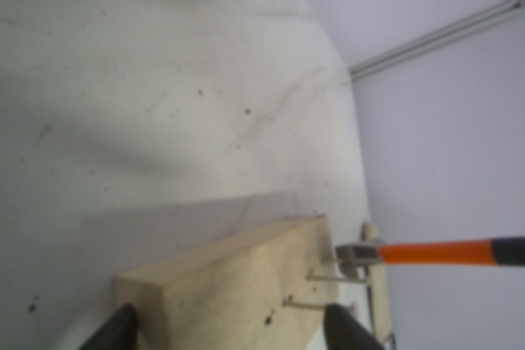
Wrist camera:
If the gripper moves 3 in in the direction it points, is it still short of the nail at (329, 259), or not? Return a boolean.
True
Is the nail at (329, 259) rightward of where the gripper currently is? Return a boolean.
True
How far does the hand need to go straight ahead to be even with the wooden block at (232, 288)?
The wooden block at (232, 288): 0.7 in.
